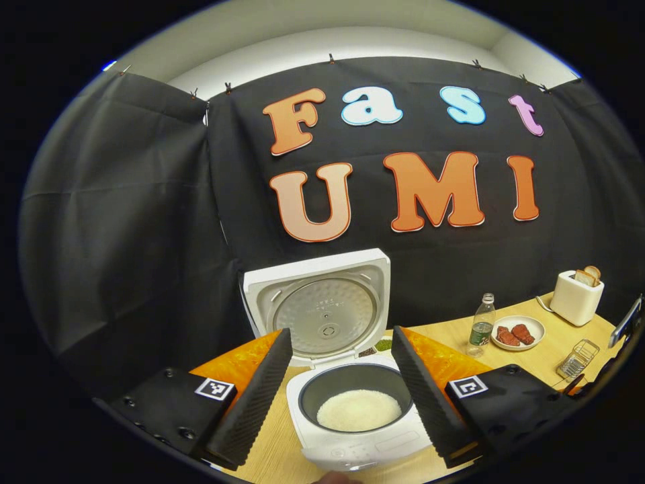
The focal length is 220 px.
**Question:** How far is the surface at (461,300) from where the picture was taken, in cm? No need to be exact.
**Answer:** I'd say 61 centimetres.

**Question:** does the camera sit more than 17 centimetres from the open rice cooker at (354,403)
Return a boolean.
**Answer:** True

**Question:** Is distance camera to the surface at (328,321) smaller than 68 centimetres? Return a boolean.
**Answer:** True

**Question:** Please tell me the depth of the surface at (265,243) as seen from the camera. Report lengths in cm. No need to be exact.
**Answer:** 92 centimetres, roughly.

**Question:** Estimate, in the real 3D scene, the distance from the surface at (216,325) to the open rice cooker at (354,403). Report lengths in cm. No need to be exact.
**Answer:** That's roughly 68 centimetres.

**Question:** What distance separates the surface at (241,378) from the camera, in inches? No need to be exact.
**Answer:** It's roughly 3 inches from the lens.

